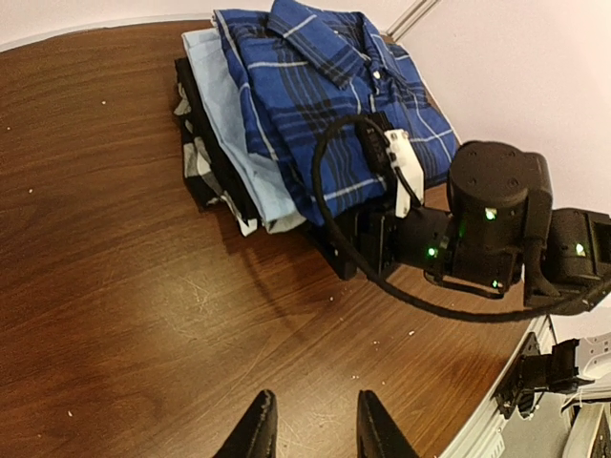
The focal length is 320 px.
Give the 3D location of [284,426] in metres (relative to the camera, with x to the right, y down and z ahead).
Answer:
(-0.028, 0.181, 0.272)

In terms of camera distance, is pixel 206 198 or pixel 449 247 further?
pixel 206 198

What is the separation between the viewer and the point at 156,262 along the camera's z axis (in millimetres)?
263

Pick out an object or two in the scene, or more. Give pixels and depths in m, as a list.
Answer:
- blue plaid shirt (305,86): 0.244 m

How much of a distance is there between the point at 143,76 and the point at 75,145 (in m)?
0.118

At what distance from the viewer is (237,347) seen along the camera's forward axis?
0.276m

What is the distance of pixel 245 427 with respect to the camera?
6.9cm

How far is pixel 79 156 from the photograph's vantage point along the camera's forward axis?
9.81 inches

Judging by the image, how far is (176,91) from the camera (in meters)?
0.322

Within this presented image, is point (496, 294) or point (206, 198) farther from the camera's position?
point (206, 198)

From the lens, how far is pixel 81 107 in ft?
0.852

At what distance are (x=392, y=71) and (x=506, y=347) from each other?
0.493m

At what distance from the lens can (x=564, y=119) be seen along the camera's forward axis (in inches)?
17.92

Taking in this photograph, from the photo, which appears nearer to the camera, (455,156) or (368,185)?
(455,156)

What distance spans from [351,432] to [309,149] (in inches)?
11.34

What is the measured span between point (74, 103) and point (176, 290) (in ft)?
0.760

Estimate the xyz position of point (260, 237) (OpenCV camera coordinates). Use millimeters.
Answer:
(-54, -2, 322)

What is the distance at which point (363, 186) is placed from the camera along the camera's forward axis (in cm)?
25.6
